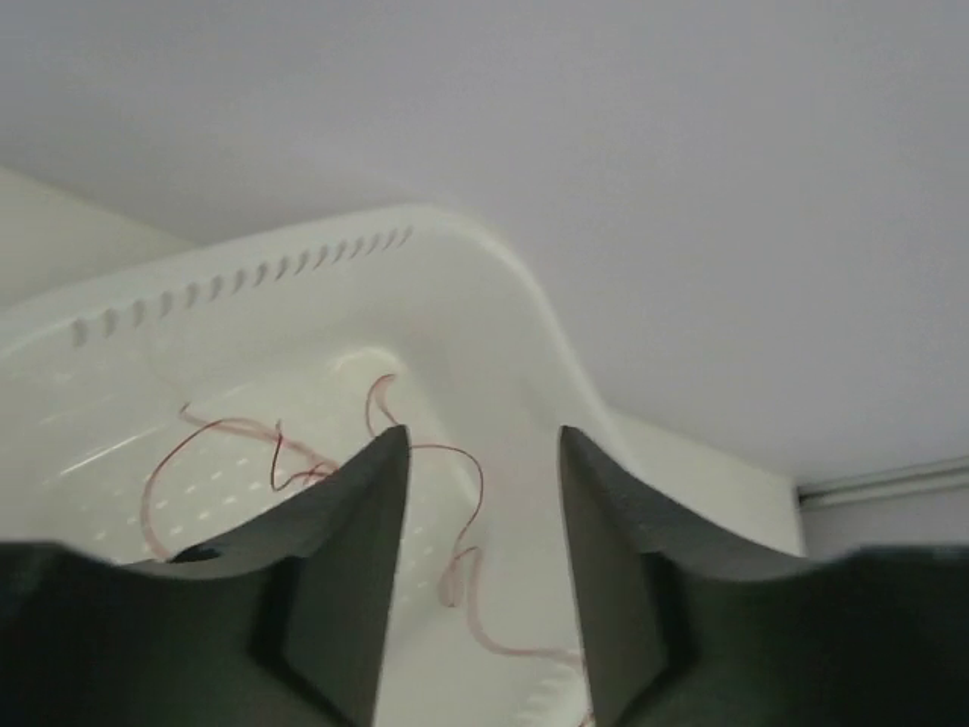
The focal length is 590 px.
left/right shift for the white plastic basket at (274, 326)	Left 12 cm.
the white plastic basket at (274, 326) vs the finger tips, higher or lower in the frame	Higher.
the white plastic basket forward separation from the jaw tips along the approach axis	17 cm.
